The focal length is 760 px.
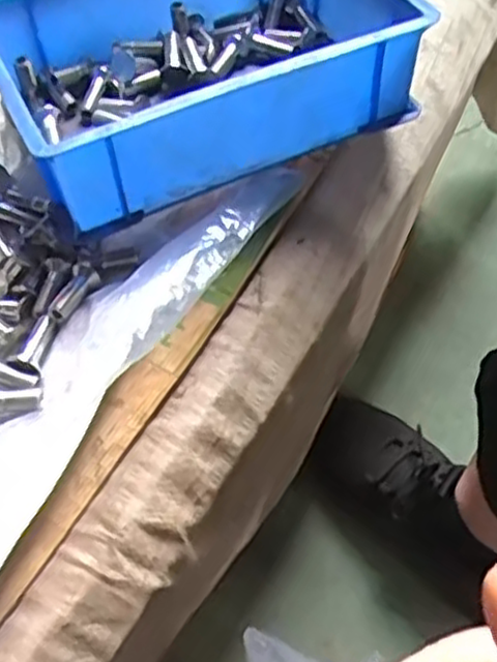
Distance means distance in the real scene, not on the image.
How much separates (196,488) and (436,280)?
46.6cm

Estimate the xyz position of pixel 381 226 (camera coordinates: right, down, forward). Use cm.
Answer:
(8.8, -7.0, 50.0)

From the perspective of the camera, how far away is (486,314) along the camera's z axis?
2.622 feet

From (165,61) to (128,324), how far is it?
216 mm

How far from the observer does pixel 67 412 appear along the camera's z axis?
1.252 feet

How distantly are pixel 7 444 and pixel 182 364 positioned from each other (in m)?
0.099

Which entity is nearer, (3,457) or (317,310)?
(3,457)

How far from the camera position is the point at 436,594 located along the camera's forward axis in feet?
2.138

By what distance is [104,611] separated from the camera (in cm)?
37.0

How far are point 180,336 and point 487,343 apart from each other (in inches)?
18.26

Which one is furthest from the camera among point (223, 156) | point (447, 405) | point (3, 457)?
point (447, 405)

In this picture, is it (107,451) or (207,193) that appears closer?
(107,451)

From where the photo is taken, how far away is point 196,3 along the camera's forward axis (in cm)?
52.0

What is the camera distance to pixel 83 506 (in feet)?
1.253

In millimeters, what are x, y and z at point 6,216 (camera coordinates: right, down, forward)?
(-147, -70, 455)

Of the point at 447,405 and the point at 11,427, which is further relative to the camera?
the point at 447,405

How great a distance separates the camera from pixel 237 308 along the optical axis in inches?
17.09

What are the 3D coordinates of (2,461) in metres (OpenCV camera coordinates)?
(-0.121, 0.064, 0.372)

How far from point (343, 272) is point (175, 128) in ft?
0.462

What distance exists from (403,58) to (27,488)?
31.2 cm

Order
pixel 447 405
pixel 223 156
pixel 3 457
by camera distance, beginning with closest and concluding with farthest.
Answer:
pixel 3 457 → pixel 223 156 → pixel 447 405

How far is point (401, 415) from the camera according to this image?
0.708m

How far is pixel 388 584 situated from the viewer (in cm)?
65.6
